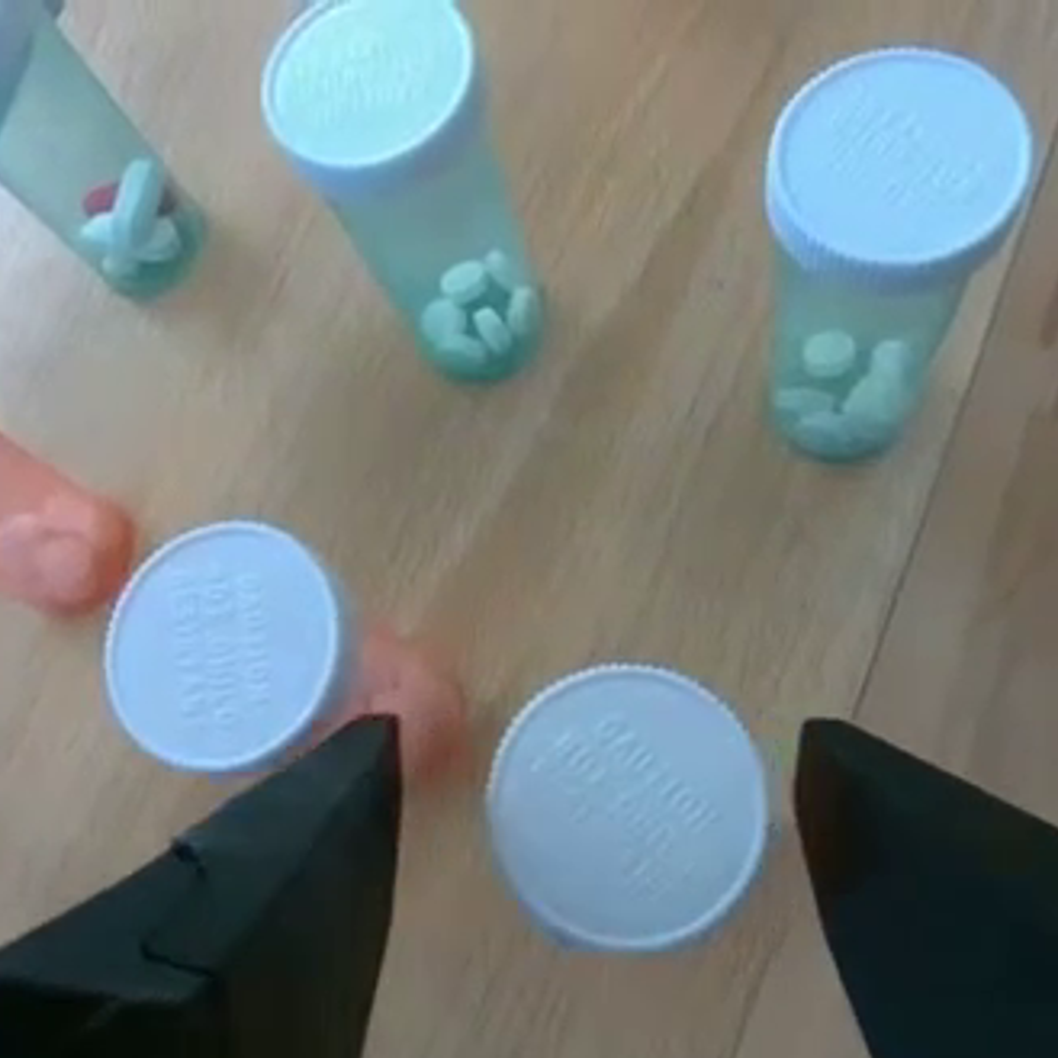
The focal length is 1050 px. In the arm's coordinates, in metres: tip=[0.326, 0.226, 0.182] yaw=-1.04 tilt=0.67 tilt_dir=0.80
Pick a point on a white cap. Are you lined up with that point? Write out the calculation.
White cap: at (628, 783)
Where the gripper would land if lowered vertically: (621, 768)
Gap right in the image ≈ 0.002 m
Gap up in the image ≈ -0.002 m
Image right, in the arm's axes = (cos(yaw), sin(yaw)) = (cos(-1.04), sin(-1.04)) = (0.506, -0.862)
Image up, in the arm's axes = (-sin(yaw), cos(yaw)) = (0.862, 0.506)
Move = gap right × image right + gap up × image up = 0.002 × (0.506, -0.862) + (-0.002) × (0.862, 0.506) = (-0.001, -0.003) m
Target = tip + move = (0.326, 0.226) + (-0.001, -0.003) = (0.325, 0.223) m
Length of the move = √((-0.001)² + (-0.003)²) = 0.003 m
Lined up (within 0.02 m)? 0.003 < 0.02, so yes
